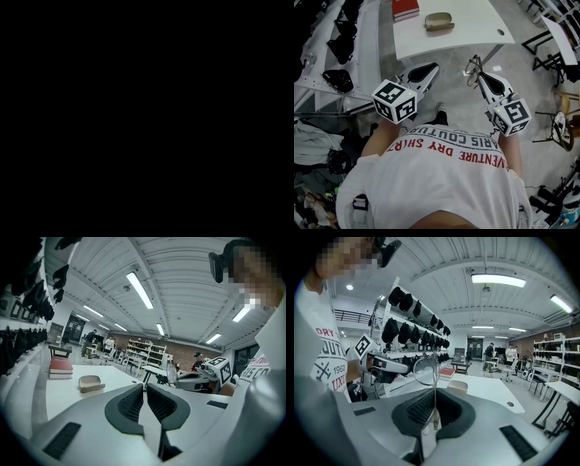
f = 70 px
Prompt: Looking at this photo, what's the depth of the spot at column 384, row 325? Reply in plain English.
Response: Roughly 0.52 meters.

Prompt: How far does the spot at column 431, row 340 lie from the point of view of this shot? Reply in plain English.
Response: Somewhere near 1.26 meters.

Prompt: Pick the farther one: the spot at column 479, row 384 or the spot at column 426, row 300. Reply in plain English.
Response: The spot at column 426, row 300 is more distant.

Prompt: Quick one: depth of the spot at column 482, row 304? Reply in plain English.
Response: The spot at column 482, row 304 sits about 1.81 meters away.

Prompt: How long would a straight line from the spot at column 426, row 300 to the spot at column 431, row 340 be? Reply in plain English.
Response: They're about 1.90 meters apart.

